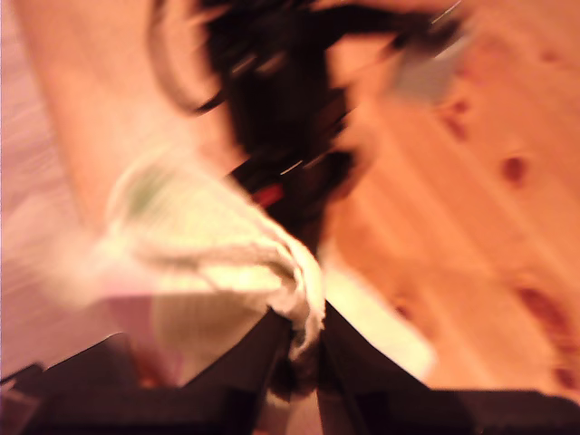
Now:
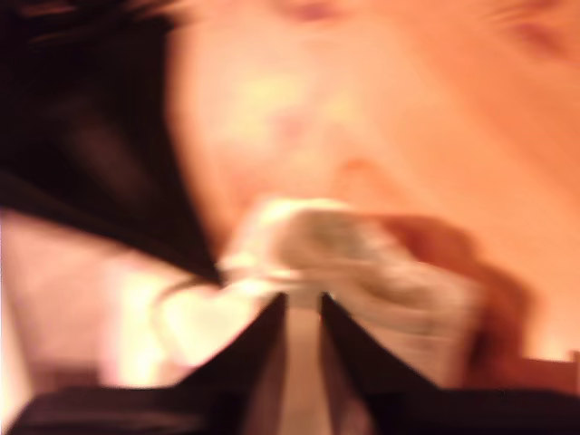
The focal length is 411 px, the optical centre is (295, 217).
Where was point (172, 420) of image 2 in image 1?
on the gripper
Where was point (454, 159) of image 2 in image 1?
[385, 190]
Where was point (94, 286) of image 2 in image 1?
[42, 246]
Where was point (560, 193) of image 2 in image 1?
[450, 223]
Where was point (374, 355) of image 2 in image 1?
on the gripper
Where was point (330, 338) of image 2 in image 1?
on the gripper
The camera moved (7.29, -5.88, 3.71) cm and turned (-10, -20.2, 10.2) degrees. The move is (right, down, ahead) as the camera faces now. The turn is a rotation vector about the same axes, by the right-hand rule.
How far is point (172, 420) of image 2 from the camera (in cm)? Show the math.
In image 1: it moves with the camera, so can't triangulate
Depth ≈ 5.3 cm
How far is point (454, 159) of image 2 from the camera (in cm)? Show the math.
In image 1: (385, 190)
Lens distortion: small
Corrected for the turn = (385, 190) rotated by (10, 20.2, -10.2) degrees = (548, 72)
Shift in x = 548 − 454 = 94 px
Pixels from centre = 548 − 295 = 253 px
Depth = (focal length × move right − pixels from centre × move ahead) / shift = (411 × 7.29 − 253 × 3.71) / 94 = (2996.19 − 938.63) / 94 = 2057.56 / 94 = 21.9 cm
